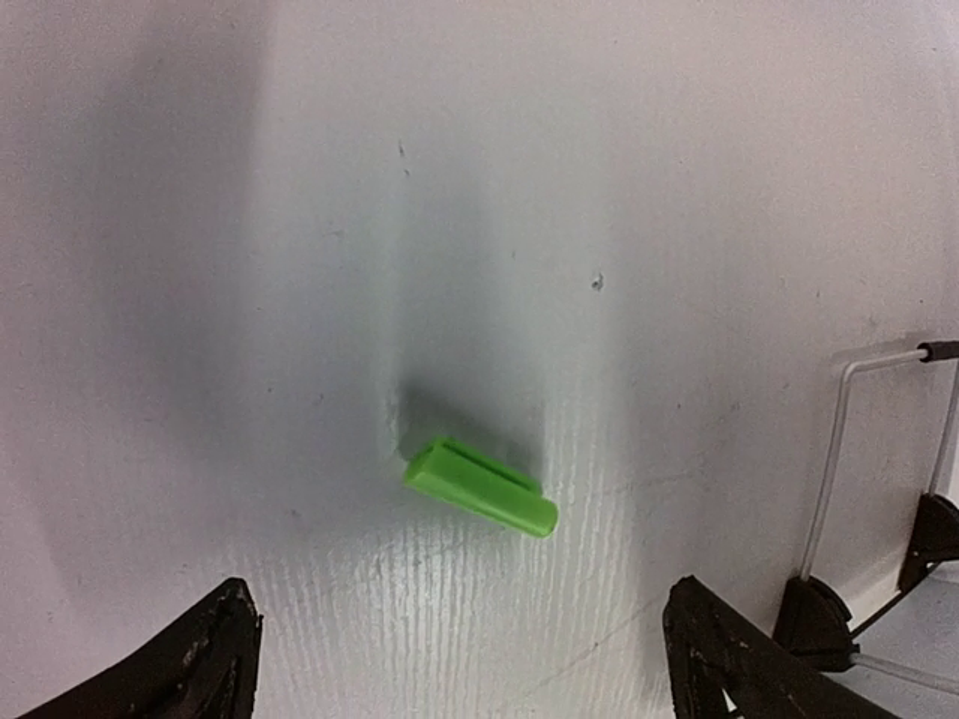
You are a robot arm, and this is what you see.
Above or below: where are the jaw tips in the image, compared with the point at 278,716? above
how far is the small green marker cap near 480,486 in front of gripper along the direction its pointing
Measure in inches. 1.3 inches
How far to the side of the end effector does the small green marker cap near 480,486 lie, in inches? right 0.1 inches
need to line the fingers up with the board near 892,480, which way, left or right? right
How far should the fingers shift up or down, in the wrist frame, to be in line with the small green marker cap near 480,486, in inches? up 0.2 inches
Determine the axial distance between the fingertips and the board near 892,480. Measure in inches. 3.8 inches
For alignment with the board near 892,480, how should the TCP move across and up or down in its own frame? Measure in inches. right 9.3 inches / down 2.7 inches
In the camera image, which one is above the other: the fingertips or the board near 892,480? the board near 892,480
